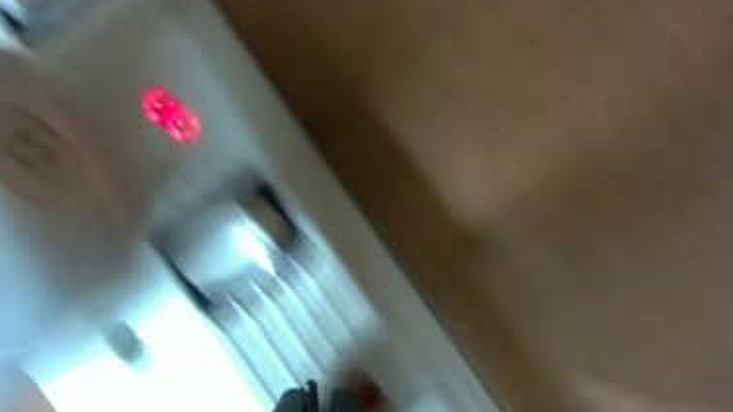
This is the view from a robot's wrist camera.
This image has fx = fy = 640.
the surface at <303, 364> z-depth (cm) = 10.1
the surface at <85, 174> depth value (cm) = 8.2
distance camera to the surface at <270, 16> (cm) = 11.1
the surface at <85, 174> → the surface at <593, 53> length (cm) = 7.5
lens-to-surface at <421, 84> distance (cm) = 10.6
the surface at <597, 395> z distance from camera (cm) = 11.1
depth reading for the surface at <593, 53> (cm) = 9.7
